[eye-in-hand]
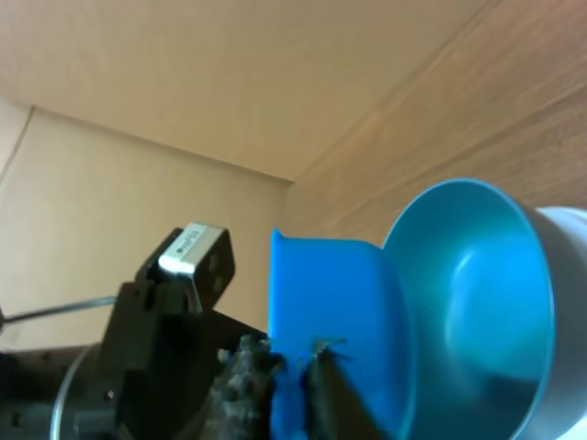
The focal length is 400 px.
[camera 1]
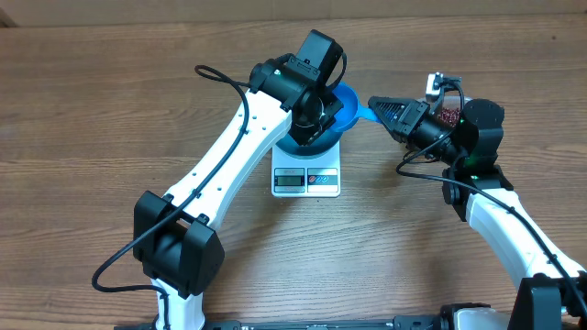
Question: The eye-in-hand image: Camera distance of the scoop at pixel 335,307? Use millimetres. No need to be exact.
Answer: 119mm

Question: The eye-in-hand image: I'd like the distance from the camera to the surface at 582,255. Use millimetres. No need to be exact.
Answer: 206mm

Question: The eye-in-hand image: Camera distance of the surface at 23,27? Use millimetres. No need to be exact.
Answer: 608mm

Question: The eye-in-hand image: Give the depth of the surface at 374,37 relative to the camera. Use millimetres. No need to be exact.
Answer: 493mm

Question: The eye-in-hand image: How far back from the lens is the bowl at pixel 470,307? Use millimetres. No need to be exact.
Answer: 297mm

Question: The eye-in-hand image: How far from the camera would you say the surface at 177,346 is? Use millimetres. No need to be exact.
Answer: 163mm

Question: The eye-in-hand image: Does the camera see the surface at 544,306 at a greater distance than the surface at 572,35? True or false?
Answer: False

